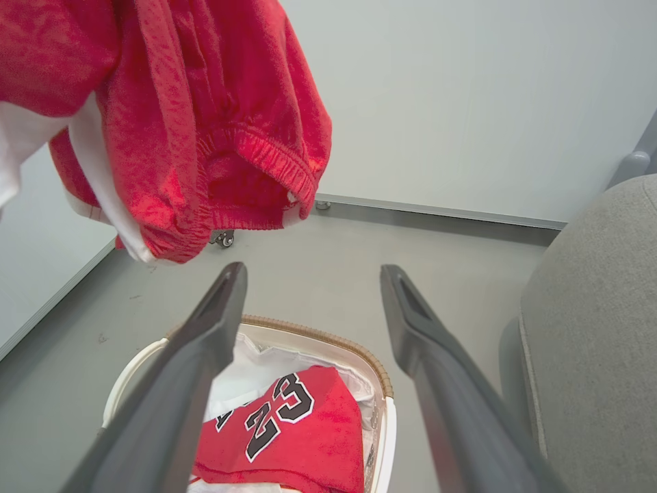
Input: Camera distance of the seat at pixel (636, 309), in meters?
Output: approx. 0.276 m
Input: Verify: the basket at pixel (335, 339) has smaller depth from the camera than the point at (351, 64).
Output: yep
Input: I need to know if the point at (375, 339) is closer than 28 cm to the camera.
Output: nope
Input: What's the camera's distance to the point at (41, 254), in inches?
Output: approx. 20.4 in
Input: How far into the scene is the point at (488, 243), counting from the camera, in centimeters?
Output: approx. 75.1 cm
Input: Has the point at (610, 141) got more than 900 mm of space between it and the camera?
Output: nope
